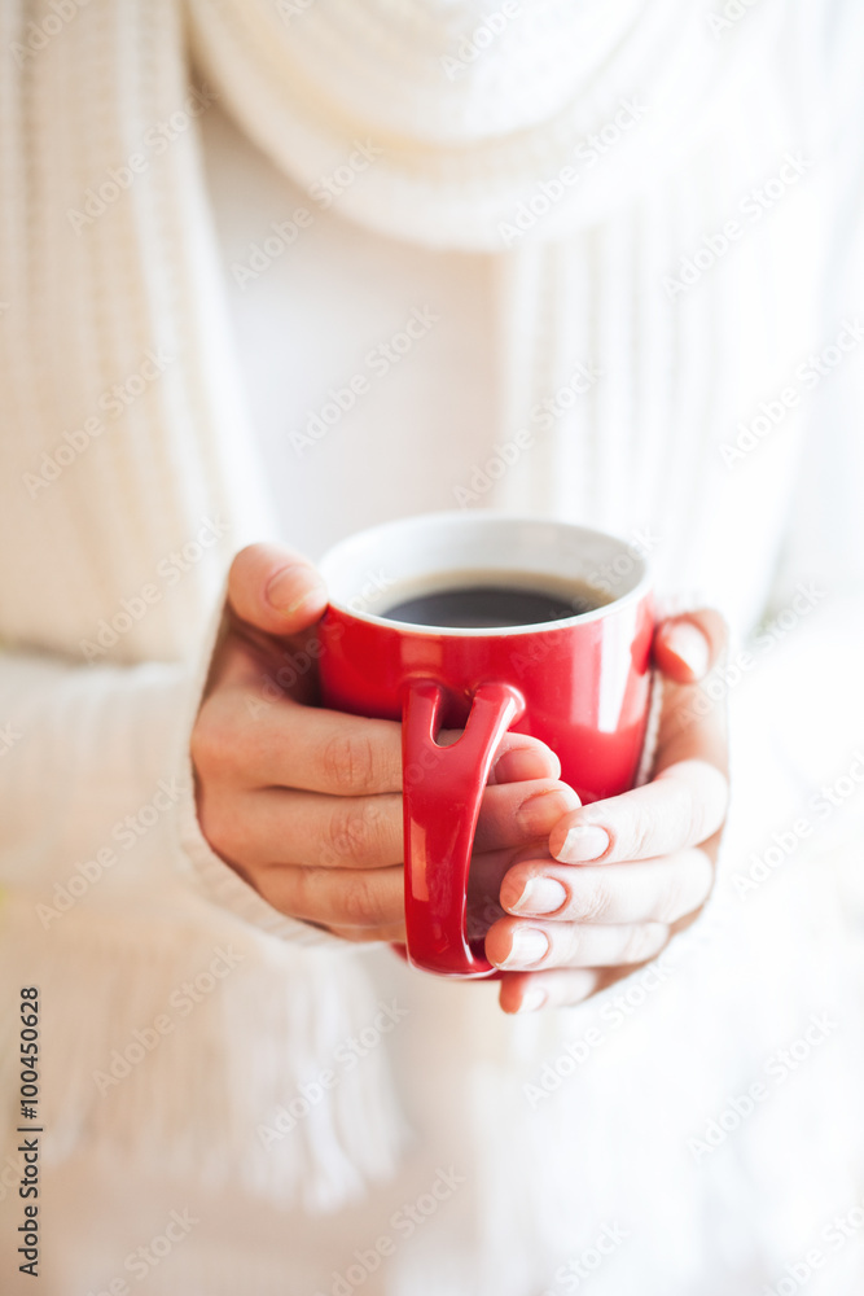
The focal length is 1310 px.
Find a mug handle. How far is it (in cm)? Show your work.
Position in the image: (446, 819)
Opposite edges: (435, 970), (441, 684)
Size in the image = √((441 − 435)² + (970 − 684)²) = 286 px
True size ≈ 6.4 cm
Depth = focal length × true size / size in the image = 1310 × 6.4 / 286 = 29.3 cm
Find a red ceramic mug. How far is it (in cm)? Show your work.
Position in the image: (483, 683)
Opposite edges: (437, 971), (511, 520)
Size in the image = √((511 − 437)² + (971 − 520)²) = 457 px
True size ≈ 11.2 cm
Depth = focal length × true size / size in the image = 1310 × 11.2 / 457 = 32.1 cm
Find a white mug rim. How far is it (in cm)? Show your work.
Position in the image: (481, 520)
Opposite edges: (320, 572), (649, 577)
Size in the image = √((649 − 320)² + (577 − 572)²) = 329 px
True size ≈ 9.0 cm
Depth = focal length × true size / size in the image = 1310 × 9.0 / 329 = 35.8 cm
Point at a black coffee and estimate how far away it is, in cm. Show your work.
Position in the image: (496, 607)
Opposite edges: (382, 612), (605, 599)
Size in the image = √((605 − 382)² + (612 − 599)²) = 223 px
True size ≈ 6.3 cm
Depth = focal length × true size / size in the image = 1310 × 6.3 / 223 = 37.0 cm
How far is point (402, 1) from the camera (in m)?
0.42
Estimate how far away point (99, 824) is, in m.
0.44
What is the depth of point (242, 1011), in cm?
49.5
